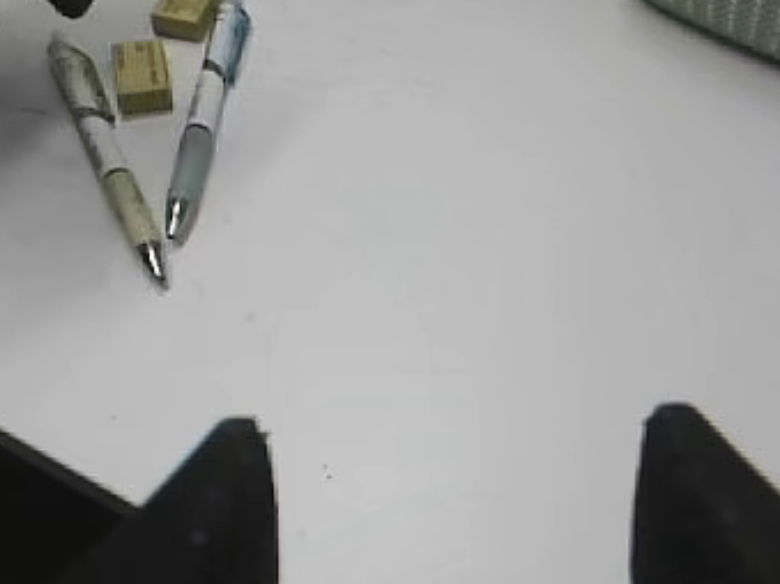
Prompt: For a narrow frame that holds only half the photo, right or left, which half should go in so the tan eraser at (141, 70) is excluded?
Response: Right.

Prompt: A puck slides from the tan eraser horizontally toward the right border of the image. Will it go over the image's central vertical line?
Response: Yes.

